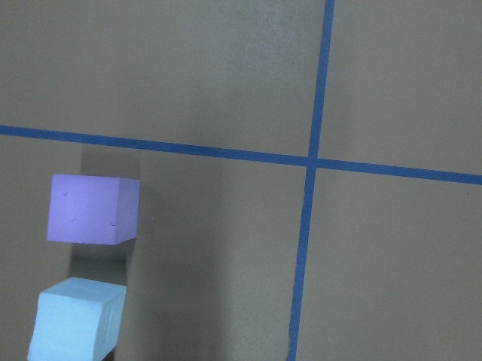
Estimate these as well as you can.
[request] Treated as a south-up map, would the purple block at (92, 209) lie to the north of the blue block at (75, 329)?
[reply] No.
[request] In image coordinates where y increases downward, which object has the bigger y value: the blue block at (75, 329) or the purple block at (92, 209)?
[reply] The blue block.
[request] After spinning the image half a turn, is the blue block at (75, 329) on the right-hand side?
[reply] Yes.
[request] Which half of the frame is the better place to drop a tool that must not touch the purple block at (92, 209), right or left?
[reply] Right.
